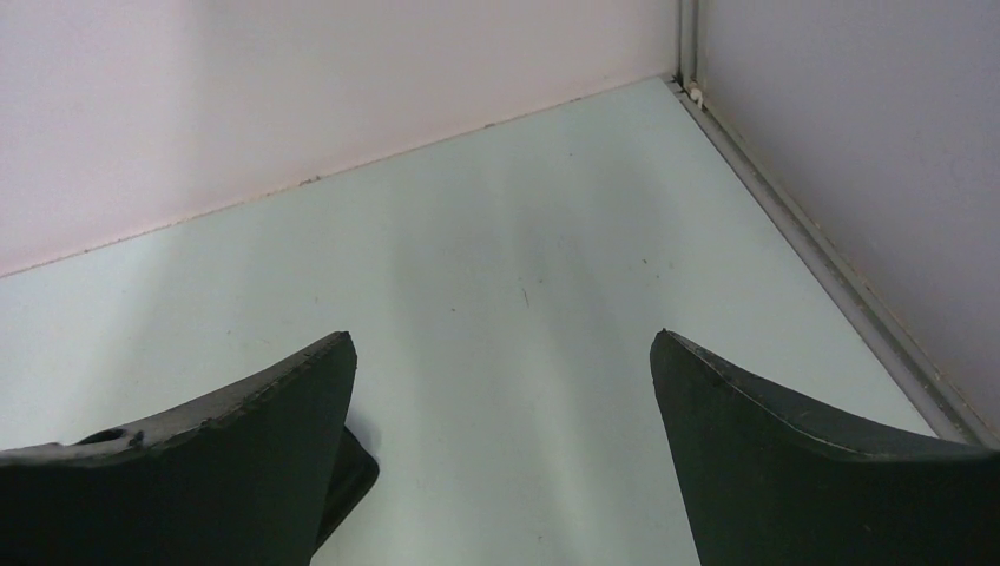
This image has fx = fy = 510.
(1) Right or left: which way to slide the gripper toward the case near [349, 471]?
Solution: Left.
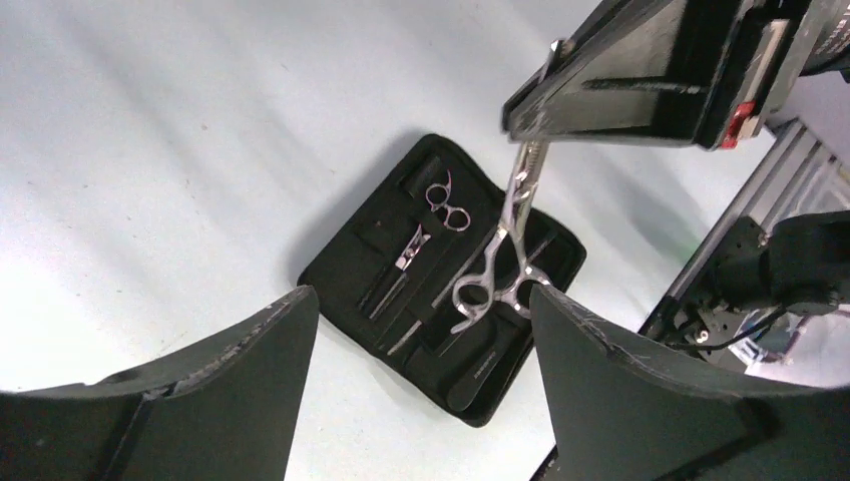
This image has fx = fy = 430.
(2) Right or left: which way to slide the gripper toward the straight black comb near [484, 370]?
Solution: Right.
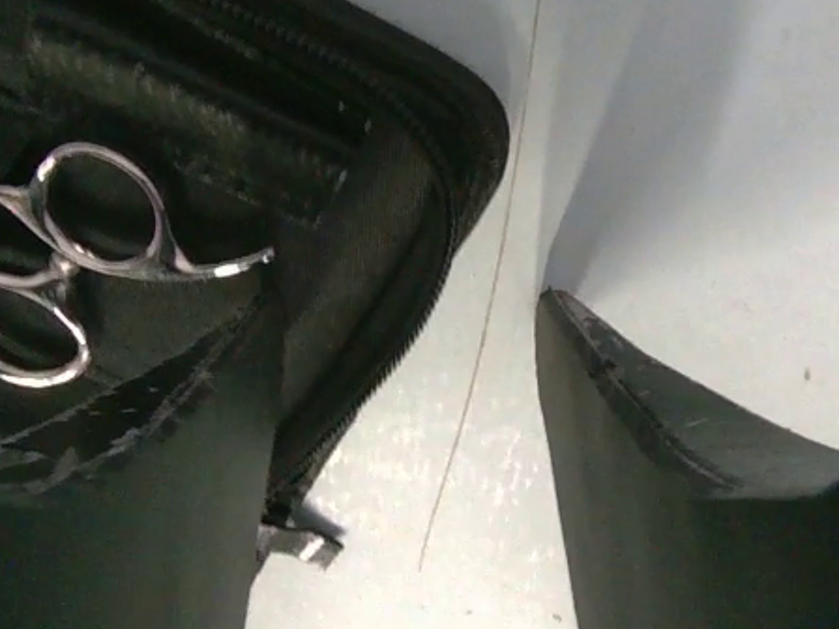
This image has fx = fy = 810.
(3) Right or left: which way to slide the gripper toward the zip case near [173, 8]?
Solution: Left.
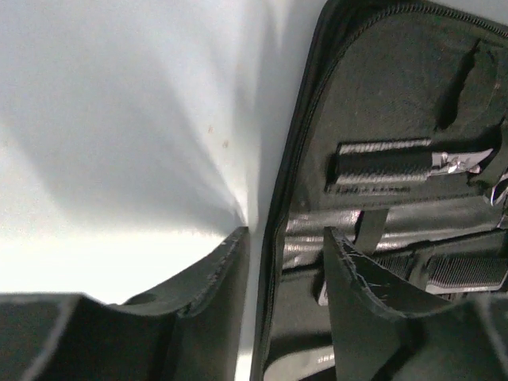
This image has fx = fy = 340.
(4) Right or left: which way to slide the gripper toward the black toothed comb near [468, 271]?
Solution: Right.
